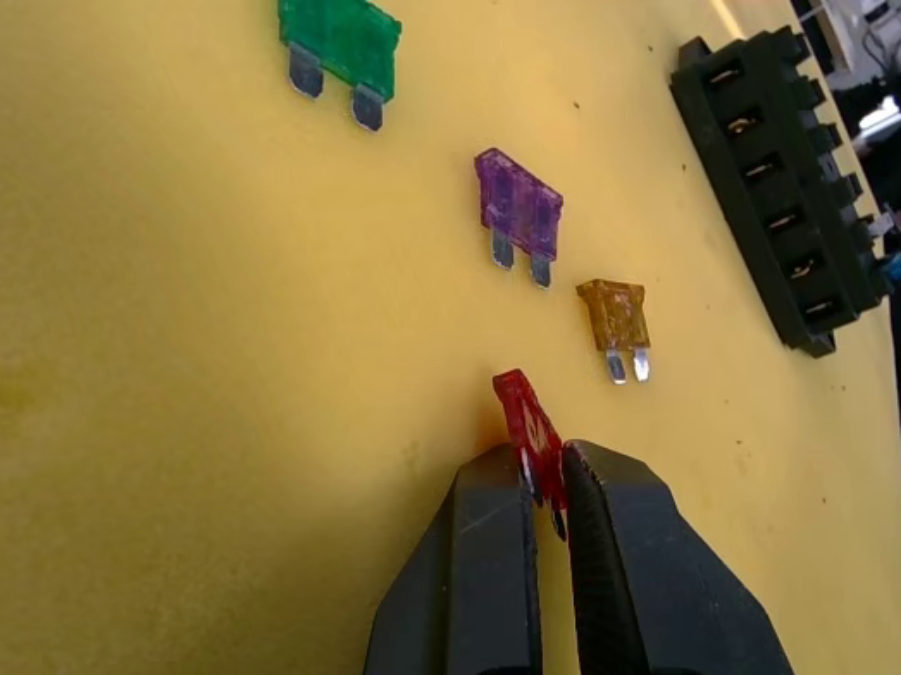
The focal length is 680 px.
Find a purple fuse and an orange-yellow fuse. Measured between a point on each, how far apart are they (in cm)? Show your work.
Purple fuse: at (519, 207), depth: about 11.9 cm
Orange-yellow fuse: at (615, 302), depth: about 13.4 cm
Gap in the image plane: about 2.5 cm
Depth gap = 13.4 - 11.9 = 1.5 cm
Total distance = sqrt(gap in the image plane^2 + depth gap^2) = sqrt(2.5^2 + 1.5^2) = 2.9 cm
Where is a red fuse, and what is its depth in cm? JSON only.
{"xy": [538, 446], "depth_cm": 9.9}
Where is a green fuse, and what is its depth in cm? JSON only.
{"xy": [347, 38], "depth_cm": 9.8}
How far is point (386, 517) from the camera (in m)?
0.079
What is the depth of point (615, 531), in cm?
7.2
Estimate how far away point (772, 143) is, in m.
0.207
